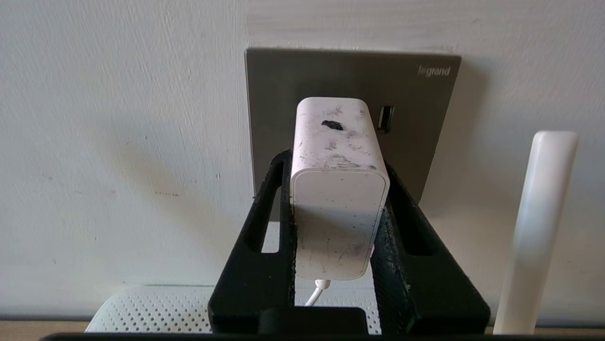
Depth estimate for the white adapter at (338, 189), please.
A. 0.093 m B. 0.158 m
A

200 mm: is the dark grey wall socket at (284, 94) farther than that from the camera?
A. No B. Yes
A

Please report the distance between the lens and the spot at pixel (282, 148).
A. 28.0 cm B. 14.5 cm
B

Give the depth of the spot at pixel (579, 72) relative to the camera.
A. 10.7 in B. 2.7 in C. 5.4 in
C

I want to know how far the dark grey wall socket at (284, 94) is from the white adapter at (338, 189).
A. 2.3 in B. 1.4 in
A

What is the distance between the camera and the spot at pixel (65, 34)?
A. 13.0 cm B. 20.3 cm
A

